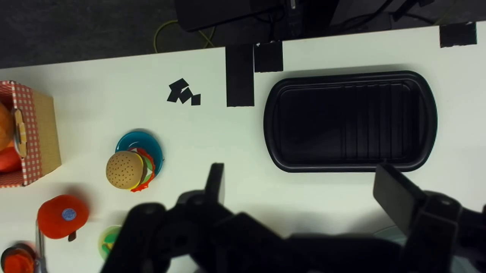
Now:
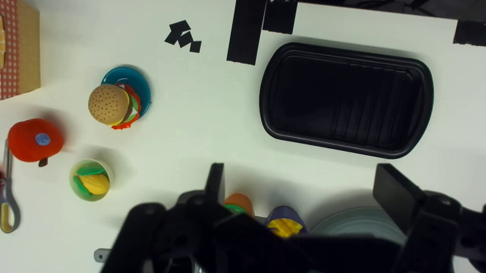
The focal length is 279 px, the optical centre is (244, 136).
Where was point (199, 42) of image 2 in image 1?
[198, 95]
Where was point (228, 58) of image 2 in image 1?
[228, 104]
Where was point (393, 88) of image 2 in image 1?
[393, 101]
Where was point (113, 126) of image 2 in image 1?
[132, 190]
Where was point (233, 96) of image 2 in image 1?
[240, 139]
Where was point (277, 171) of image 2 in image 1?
[297, 203]
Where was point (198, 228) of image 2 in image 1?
on the gripper
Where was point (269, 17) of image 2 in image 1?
[258, 59]
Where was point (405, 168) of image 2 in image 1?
[423, 178]
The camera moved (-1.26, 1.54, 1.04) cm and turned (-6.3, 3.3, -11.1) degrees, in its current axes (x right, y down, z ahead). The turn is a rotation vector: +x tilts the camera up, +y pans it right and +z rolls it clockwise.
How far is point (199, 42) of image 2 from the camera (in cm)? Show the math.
Match in image 1: (198, 95)
Lens distortion: small
With the camera's turn undone = (198, 95) rotated by (6.3, -3.3, 11.1) degrees = (192, 53)
Disparity in y = 53 - 42 = 11 px
Pixels from centre = 53 - 136 = -83 px
Depth = (focal length · move down - pixels from centre · move ahead) / disparity = (279 · 1.54 - (-83) · 1.04) / 11 = (429.66 - (-86.32)) / 11 = 515.98 / 11 = 46.9 cm
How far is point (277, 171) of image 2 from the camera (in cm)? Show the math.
Match in image 1: (297, 203)
Lens distortion: small
With the camera's turn undone = (297, 203) rotated by (6.3, -3.3, 11.1) degrees = (269, 178)
Disparity in x = 269 - 277 = -8 px, too small to triangulate
Depth ≈ 48.6 cm
